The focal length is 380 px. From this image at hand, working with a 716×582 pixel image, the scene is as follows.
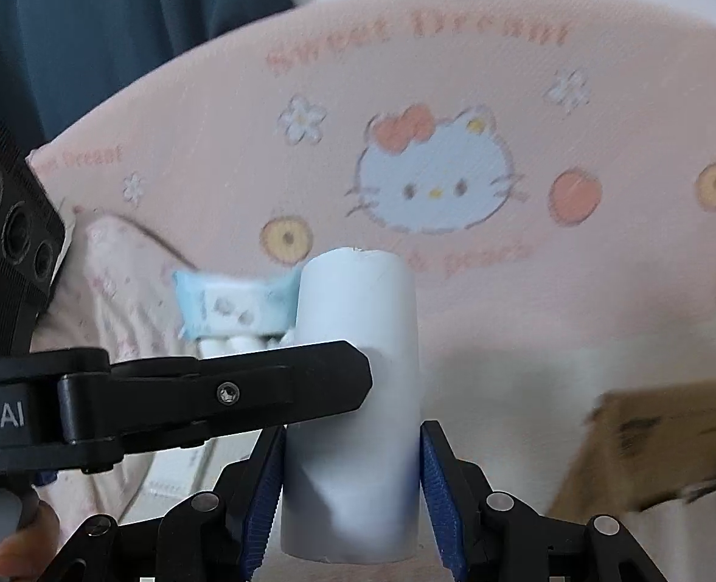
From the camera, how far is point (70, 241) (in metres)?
0.413

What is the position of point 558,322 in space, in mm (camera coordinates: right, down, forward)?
(275, 37, 460)

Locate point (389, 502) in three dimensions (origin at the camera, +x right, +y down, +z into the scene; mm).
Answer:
(10, 62, 98)

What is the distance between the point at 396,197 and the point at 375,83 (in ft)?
0.461

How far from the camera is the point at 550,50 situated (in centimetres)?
30.9

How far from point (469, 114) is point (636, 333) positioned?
345 mm

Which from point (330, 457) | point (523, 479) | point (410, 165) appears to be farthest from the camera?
point (410, 165)

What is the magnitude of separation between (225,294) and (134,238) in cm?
19.4

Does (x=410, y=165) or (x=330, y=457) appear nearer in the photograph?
(x=330, y=457)

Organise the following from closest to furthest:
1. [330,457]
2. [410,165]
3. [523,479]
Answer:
[330,457]
[523,479]
[410,165]

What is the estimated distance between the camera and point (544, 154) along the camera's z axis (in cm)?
39.9

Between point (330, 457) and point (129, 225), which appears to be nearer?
point (330, 457)

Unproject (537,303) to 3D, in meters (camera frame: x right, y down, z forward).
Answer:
(0.248, 0.012, 0.475)

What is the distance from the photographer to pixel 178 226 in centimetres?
50.0

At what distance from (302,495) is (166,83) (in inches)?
19.73

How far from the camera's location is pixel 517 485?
315 millimetres

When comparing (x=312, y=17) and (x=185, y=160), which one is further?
(x=185, y=160)

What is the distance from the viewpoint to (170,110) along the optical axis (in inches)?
16.24

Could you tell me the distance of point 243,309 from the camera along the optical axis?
436 mm

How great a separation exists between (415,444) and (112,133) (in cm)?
57.7

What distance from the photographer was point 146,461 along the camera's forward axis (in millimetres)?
359

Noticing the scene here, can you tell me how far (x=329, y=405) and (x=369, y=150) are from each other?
372 mm

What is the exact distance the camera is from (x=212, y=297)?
16.68 inches
